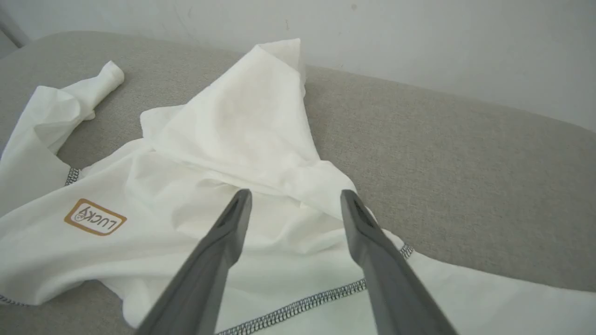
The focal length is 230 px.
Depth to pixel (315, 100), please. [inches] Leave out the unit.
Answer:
12.0
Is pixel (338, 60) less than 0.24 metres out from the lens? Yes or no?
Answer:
no
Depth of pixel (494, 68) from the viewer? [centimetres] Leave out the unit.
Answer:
38.2
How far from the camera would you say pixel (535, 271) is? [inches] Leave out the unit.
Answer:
6.8
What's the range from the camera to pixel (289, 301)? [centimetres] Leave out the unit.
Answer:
15.3
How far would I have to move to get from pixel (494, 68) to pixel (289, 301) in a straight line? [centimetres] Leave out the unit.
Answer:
49.7
